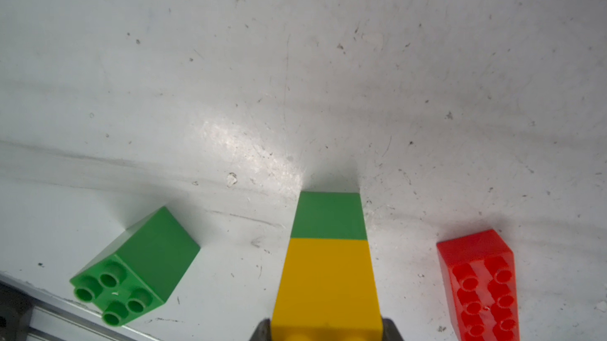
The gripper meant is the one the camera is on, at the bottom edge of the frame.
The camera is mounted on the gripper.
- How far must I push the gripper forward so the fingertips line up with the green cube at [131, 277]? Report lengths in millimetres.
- 29 mm
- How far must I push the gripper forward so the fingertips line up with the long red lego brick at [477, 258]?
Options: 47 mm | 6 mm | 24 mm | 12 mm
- 47 mm
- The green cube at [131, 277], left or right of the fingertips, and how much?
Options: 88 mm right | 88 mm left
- 88 mm left
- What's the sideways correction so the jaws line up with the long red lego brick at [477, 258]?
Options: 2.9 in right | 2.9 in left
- 2.9 in right
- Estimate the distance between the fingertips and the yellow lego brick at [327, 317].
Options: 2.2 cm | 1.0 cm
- 1.0 cm
